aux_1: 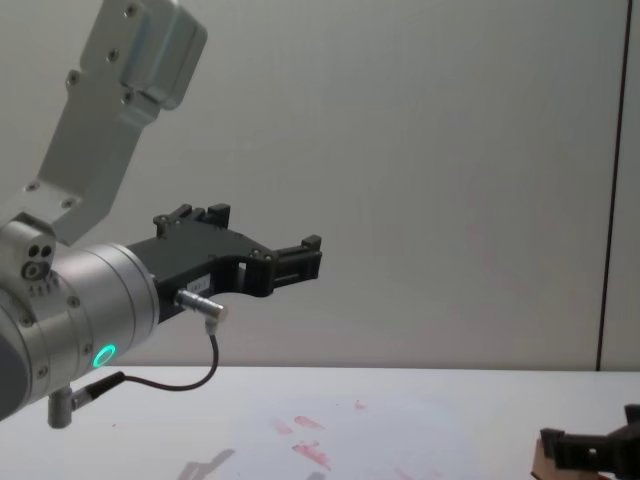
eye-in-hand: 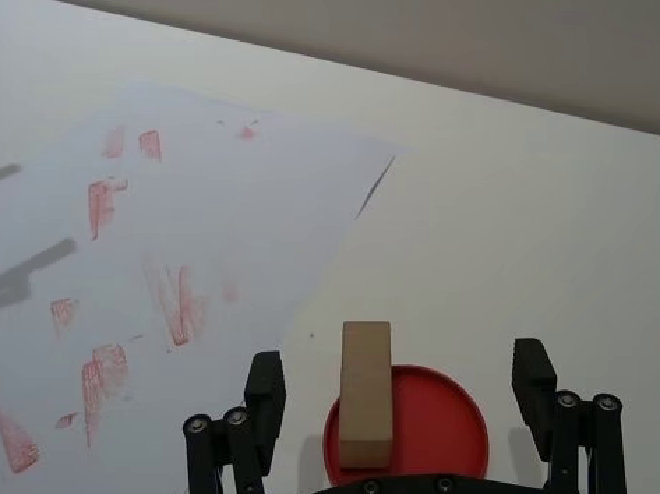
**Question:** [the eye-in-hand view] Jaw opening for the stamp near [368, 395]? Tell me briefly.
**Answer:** About 1.9 cm, judging by the image.

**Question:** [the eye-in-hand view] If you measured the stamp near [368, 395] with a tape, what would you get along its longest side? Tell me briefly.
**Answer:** Maybe 5.5 cm.

